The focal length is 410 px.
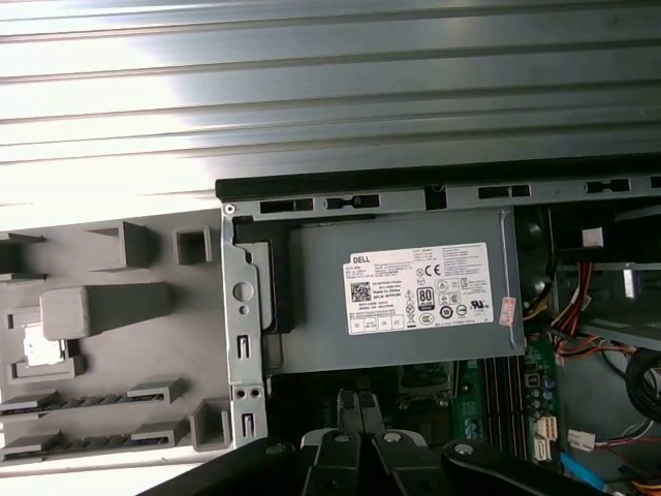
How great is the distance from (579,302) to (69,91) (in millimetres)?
482

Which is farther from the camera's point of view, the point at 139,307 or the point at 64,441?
the point at 64,441

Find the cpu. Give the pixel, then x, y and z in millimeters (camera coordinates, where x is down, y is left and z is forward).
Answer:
(38,348), at (83, 254, 351)

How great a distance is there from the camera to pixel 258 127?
1.246ft

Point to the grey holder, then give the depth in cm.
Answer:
[129, 357], 36.3 cm

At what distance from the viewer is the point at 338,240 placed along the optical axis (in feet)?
0.71

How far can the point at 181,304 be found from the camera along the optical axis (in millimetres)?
365

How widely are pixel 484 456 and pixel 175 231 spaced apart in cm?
29.0

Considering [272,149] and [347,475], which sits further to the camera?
[272,149]

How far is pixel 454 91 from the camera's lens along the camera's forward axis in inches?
15.11

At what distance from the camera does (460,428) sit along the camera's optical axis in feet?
1.15

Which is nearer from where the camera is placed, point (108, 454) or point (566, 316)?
point (566, 316)

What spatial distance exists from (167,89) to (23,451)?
0.34m

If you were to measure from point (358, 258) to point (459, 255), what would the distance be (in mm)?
53

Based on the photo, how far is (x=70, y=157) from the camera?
376 millimetres

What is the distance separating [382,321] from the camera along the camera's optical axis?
0.21 meters

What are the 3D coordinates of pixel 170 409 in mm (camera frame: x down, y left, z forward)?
(139, 142, 361)

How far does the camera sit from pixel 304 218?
0.21 meters

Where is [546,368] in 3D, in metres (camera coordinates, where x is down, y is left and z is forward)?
(0.101, -0.190, 0.355)
